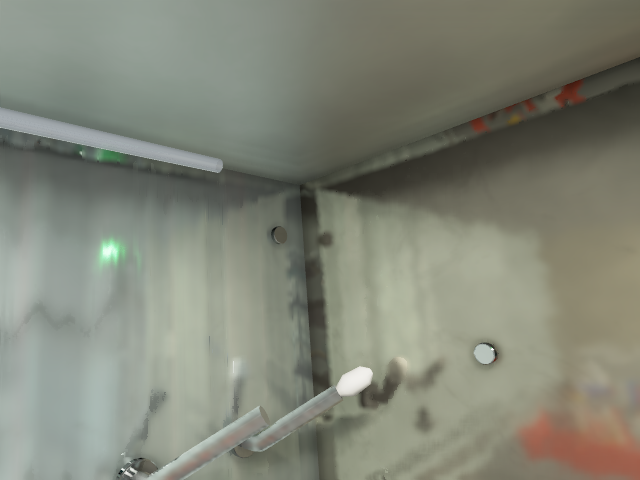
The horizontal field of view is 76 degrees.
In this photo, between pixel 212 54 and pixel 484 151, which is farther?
pixel 484 151

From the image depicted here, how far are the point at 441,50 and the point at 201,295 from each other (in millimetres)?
395

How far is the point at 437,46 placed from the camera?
34.1 centimetres

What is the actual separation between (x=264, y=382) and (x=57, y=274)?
0.300m

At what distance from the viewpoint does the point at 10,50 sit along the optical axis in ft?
1.008

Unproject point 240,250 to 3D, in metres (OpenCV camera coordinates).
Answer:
(-0.115, 0.015, 0.588)

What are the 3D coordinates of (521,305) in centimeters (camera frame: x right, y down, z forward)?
(21.6, 7.0, 43.7)

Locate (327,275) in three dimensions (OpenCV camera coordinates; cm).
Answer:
(1.2, 5.6, 63.8)

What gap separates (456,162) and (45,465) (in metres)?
0.540

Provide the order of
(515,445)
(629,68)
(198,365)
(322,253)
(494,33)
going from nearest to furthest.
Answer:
(494,33) → (629,68) → (515,445) → (198,365) → (322,253)

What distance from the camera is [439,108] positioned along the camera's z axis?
1.486 ft

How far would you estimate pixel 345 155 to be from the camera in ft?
1.886

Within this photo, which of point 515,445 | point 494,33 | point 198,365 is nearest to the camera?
point 494,33

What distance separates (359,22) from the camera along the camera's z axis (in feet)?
1.000

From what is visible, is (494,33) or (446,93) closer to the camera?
(494,33)

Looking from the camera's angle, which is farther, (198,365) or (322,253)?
(322,253)

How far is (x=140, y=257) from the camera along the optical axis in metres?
0.484

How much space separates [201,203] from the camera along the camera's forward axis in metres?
0.555

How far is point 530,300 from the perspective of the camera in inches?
16.96

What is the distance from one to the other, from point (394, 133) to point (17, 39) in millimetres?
380

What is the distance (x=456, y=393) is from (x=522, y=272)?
162 mm

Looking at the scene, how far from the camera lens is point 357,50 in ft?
1.110

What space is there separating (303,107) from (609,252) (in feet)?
1.084
